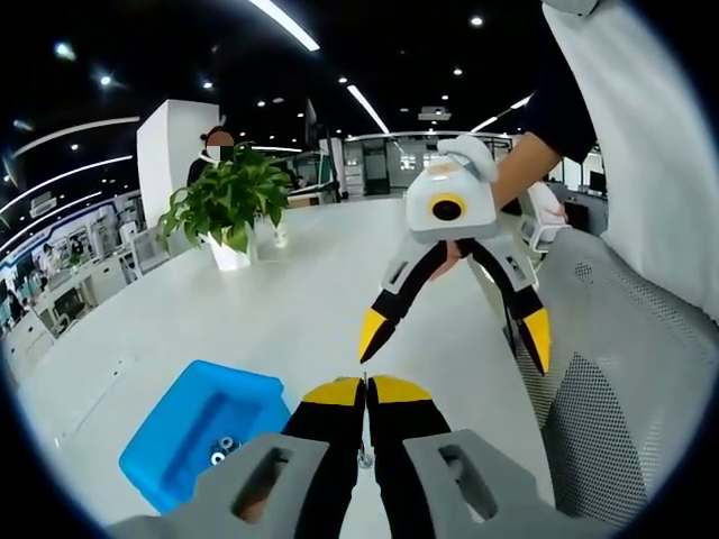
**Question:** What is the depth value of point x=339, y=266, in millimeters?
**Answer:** Approximately 550 mm

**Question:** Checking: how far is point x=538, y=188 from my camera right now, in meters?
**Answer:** Approximately 1.421 m

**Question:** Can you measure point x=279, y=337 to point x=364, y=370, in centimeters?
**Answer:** Approximately 14.1 cm

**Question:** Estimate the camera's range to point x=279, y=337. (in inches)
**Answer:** Approximately 12.5 in

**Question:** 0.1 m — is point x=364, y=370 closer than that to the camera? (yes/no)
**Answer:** No

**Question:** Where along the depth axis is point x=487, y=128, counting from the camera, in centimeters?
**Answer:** Approximately 467.8 cm

